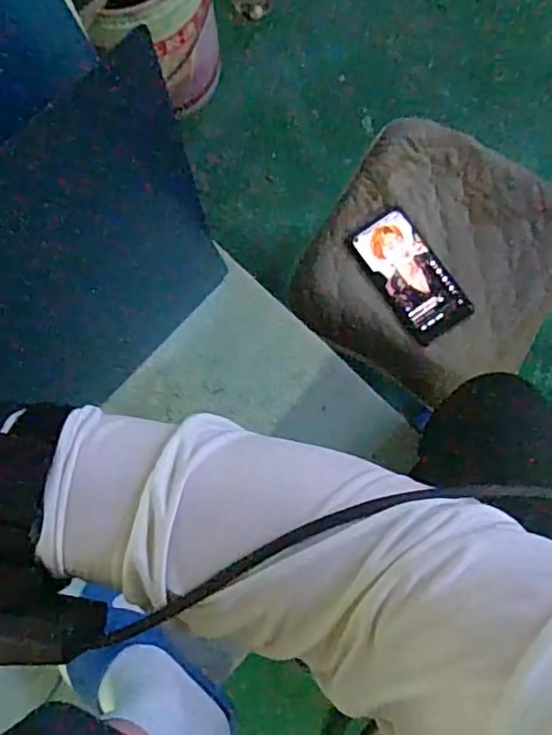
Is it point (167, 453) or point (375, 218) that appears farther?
point (375, 218)

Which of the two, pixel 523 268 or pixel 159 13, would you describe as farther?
pixel 159 13

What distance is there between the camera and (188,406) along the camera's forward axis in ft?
2.351

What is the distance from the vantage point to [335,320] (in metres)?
0.794

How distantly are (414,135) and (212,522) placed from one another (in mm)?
709

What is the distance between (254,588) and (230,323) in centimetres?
51.5

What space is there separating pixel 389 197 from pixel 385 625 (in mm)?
678

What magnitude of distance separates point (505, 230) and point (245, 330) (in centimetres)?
36.3

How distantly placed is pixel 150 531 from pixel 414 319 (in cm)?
59.1

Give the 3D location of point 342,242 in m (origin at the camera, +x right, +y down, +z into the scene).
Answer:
(0.084, -0.155, 0.812)

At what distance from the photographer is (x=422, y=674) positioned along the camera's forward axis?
204mm

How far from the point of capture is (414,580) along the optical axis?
21.4cm

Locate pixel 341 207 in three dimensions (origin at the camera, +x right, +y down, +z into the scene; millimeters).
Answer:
(84, -202, 827)

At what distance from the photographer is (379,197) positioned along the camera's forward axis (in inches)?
32.22

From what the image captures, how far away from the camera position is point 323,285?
2.635ft

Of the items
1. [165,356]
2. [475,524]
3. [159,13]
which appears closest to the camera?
[475,524]

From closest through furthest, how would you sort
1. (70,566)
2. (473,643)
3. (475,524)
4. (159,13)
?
(473,643)
(475,524)
(70,566)
(159,13)

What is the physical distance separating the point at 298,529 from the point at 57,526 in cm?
9.1

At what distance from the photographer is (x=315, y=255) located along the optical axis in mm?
815

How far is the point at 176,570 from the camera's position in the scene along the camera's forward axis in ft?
0.786

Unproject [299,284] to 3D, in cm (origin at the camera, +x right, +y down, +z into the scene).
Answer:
(3.0, -10.3, 81.0)

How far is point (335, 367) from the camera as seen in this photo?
2.334 feet

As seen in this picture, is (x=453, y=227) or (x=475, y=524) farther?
(x=453, y=227)
